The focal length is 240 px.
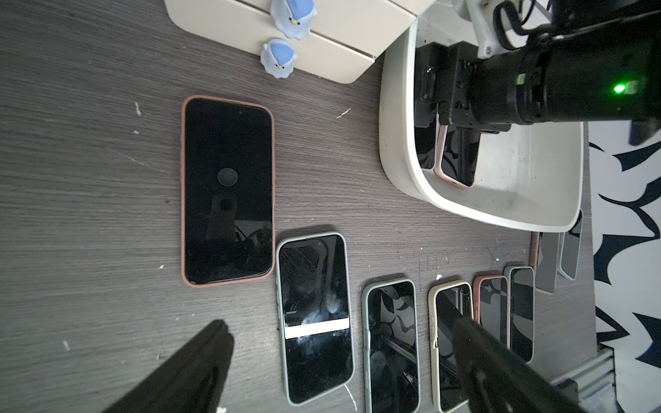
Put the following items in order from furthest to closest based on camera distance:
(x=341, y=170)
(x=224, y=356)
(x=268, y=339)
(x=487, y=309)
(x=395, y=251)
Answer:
(x=487, y=309), (x=395, y=251), (x=341, y=170), (x=268, y=339), (x=224, y=356)

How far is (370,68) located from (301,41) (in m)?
0.116

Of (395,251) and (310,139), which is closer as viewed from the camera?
(310,139)

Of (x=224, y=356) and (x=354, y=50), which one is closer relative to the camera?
(x=224, y=356)

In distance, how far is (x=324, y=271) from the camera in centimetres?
24.8

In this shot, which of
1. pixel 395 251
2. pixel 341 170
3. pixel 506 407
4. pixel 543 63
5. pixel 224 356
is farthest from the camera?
pixel 395 251

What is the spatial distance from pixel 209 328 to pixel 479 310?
15.12 inches

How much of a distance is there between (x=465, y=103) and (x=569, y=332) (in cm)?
55.0

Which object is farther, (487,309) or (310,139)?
(487,309)

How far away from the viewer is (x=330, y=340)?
25.0cm

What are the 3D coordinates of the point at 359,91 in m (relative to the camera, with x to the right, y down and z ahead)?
(0.034, -0.128, 0.278)

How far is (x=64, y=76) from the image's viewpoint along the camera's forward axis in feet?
0.570

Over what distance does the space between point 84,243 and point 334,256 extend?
0.198m

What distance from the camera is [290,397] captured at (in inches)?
9.12

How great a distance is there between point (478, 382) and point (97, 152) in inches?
10.34

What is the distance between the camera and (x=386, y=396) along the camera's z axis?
0.910ft

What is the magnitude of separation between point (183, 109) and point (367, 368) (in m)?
0.302

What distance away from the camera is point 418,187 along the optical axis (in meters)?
0.217

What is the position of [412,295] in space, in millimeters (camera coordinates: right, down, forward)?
(103, 103, 296)

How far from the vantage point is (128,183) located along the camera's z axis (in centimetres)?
18.8

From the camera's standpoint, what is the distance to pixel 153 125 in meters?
0.196

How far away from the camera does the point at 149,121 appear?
0.638 ft

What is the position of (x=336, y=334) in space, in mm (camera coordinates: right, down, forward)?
(7, 126, 253)
